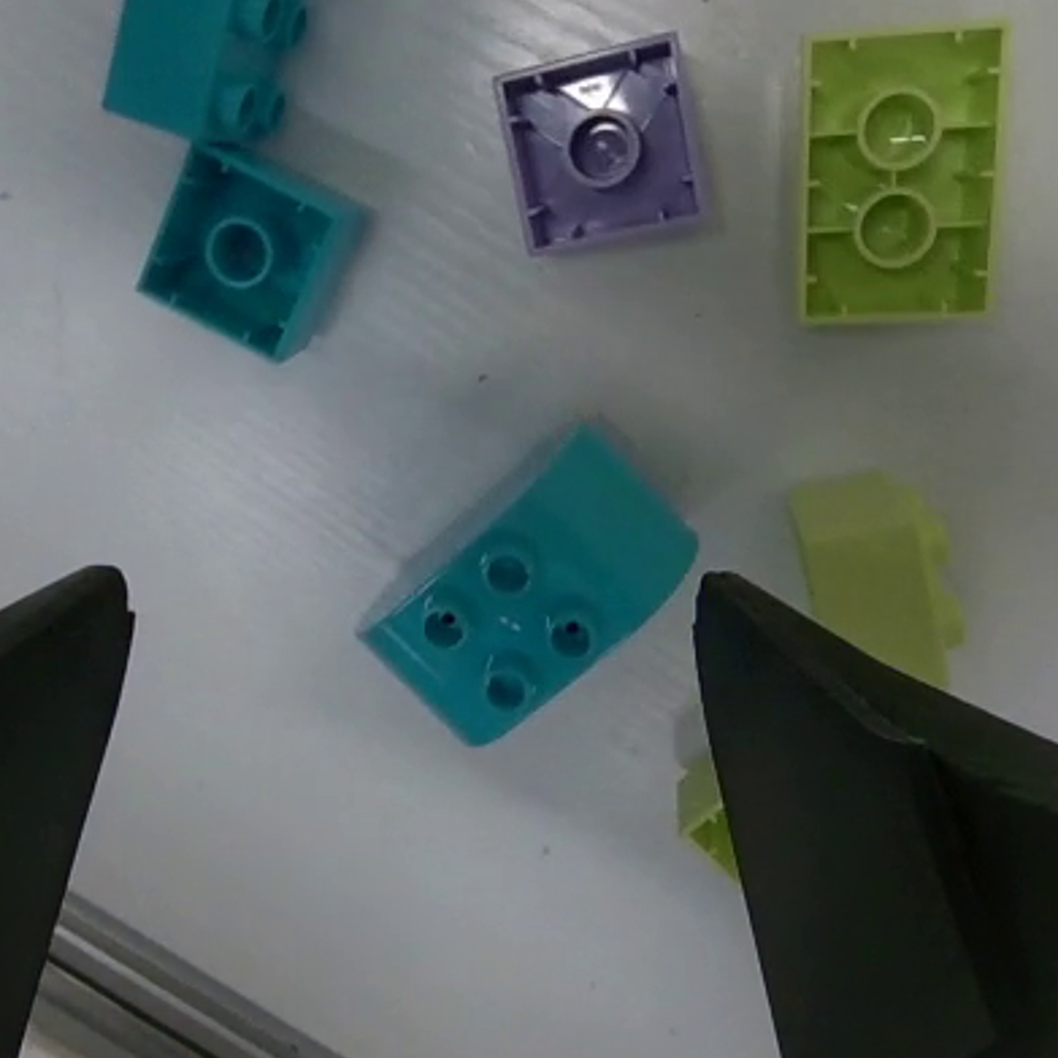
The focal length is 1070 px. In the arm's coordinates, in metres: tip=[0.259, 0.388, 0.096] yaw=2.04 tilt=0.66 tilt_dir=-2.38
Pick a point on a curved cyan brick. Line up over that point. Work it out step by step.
Curved cyan brick: pixel (531, 588)
Going straight down, the gripper lands at: (484, 487)
Gap right in the image ≈ 0.013 m
Gap up in the image ≈ -0.011 m
Image right, in the arm's axes = (cos(yaw), sin(yaw)) = (cos(2.04), sin(2.04)) = (-0.452, 0.892)
Image up, in the arm's axes = (-sin(yaw), cos(yaw)) = (-0.892, -0.452)
Move = gap right * image right + gap up * image up = 0.013 * (-0.452, 0.892) + (-0.011) * (-0.892, -0.452) = (0.004, 0.017) m
Goal = tip + move = (0.259, 0.388) + (0.004, 0.017) = (0.263, 0.405) m
Distance to move = sqrt(0.004^2 + 0.017^2) = 0.017 m
Lined up before the move (within 0.02 m)? 0.017 < 0.02, so yes
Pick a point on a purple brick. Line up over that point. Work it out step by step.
Purple brick: pixel (602, 142)
Going straight down, the gripper lands at: (484, 487)
Gap right in the image ≈ 0.021 m
Gap up in the image ≈ 0.063 m
Image right, in the arm's axes = (cos(yaw), sin(yaw)) = (cos(2.04), sin(2.04)) = (-0.452, 0.892)
Image up, in the arm's axes = (-sin(yaw), cos(yaw)) = (-0.892, -0.452)
Move = gap right * image right + gap up * image up = 0.021 * (-0.452, 0.892) + 0.063 * (-0.892, -0.452) = (-0.066, -0.010) m
Goal = tip + move = (0.259, 0.388) + (-0.066, -0.010) = (0.193, 0.378) m
Distance to move = sqrt((-0.066)^2 + (-0.010)^2) = 0.067 m
Lined up before the move (within 0.02 m)? 0.067 >= 0.02, so no
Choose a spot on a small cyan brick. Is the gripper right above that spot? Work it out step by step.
Small cyan brick: pixel (255, 253)
Going straight down, the gripper lands at: (484, 487)
Gap right in the image ≈ -0.044 m
Gap up in the image ≈ 0.044 m
Image right, in the arm's axes = (cos(yaw), sin(yaw)) = (cos(2.04), sin(2.04)) = (-0.452, 0.892)
Image up, in the arm's axes = (-sin(yaw), cos(yaw)) = (-0.892, -0.452)
Move = gap right * image right + gap up * image up = -0.044 * (-0.452, 0.892) + 0.044 * (-0.892, -0.452) = (-0.019, -0.059) m
Goal = tip + move = (0.259, 0.388) + (-0.019, -0.059) = (0.240, 0.329) m
Distance to move = sqrt((-0.019)^2 + (-0.059)^2) = 0.062 m
Lined up (within 0.02 m)? 0.062 >= 0.02, so no
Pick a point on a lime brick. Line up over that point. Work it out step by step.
Lime brick: pixel (905, 171)
Going straight down, the gripper lands at: (484, 487)
Gap right in the image ≈ 0.070 m
Gap up in the image ≈ 0.059 m
Image right, in the arm's axes = (cos(yaw), sin(yaw)) = (cos(2.04), sin(2.04)) = (-0.452, 0.892)
Image up, in the arm's axes = (-sin(yaw), cos(yaw)) = (-0.892, -0.452)
Move = gap right * image right + gap up * image up = 0.070 * (-0.452, 0.892) + 0.059 * (-0.892, -0.452) = (-0.084, 0.036) m
Goal = tip + move = (0.259, 0.388) + (-0.084, 0.036) = (0.175, 0.424) m
Distance to move = sqrt((-0.084)^2 + 0.036^2) = 0.091 m
Lined up before the move (within 0.02 m)? 0.091 >= 0.02, so no
